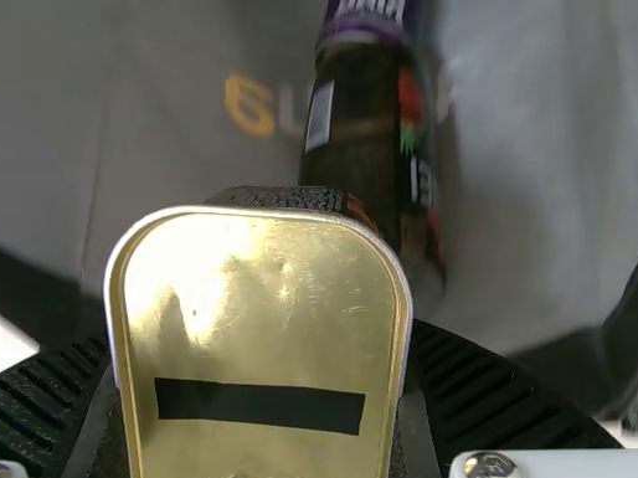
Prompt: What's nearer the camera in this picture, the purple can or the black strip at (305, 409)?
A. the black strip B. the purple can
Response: A

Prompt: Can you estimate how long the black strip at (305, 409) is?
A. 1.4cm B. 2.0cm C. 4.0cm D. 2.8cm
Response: C

